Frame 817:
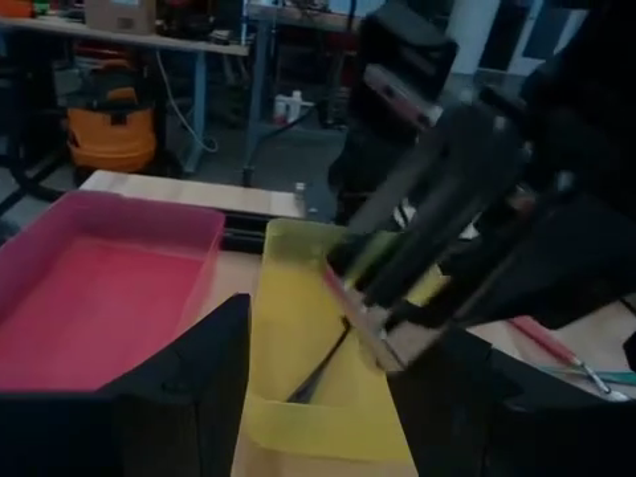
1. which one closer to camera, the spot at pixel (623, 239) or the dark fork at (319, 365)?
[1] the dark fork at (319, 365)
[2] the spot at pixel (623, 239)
2
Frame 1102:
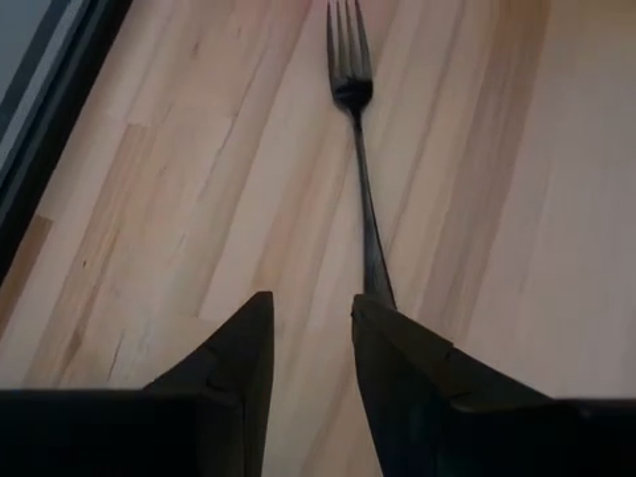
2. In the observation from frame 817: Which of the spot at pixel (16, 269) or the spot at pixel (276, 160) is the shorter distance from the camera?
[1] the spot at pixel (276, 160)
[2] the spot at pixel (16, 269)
2
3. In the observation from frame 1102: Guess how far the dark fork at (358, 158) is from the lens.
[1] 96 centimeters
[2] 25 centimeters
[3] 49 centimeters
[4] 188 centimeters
2
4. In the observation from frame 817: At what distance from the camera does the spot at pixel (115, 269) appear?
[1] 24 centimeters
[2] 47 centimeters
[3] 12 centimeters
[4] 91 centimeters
2
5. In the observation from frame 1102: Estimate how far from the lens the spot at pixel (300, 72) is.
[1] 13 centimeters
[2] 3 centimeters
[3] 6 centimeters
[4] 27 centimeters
4
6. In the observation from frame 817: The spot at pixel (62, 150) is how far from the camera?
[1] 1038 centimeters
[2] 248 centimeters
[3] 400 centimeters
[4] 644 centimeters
2
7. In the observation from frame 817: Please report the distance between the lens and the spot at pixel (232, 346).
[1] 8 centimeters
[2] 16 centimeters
1
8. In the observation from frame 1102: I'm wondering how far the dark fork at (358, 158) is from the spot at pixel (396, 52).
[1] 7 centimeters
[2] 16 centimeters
1
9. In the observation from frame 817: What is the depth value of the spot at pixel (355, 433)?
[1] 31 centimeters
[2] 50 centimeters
1
